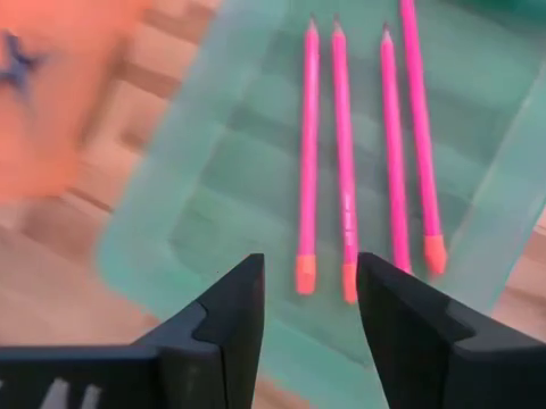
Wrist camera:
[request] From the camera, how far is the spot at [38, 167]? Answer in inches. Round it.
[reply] 11 in
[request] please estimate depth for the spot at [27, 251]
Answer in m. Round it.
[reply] 0.27 m
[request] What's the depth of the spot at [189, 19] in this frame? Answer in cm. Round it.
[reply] 26 cm
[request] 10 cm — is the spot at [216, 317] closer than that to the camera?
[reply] yes
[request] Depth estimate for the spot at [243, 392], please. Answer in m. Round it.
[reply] 0.08 m
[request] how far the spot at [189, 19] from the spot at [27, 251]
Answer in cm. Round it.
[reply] 21 cm
